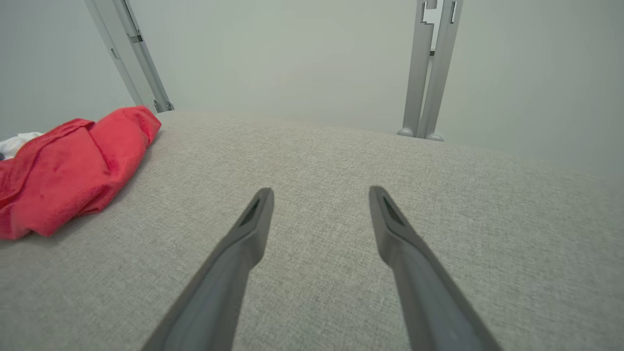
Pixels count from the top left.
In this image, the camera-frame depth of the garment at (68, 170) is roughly 23.4 cm.
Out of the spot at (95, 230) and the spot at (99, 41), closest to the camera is the spot at (95, 230).
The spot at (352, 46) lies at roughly 56.4 cm from the camera.
